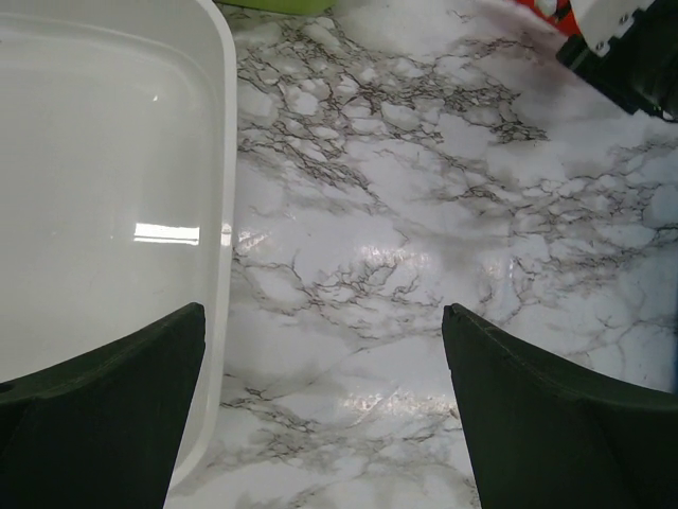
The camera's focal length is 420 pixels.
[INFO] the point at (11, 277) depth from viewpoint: 31.2 centimeters
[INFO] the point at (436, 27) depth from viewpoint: 40.9 centimeters
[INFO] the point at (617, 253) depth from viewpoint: 44.3 centimeters
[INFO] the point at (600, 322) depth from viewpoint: 43.3 centimeters
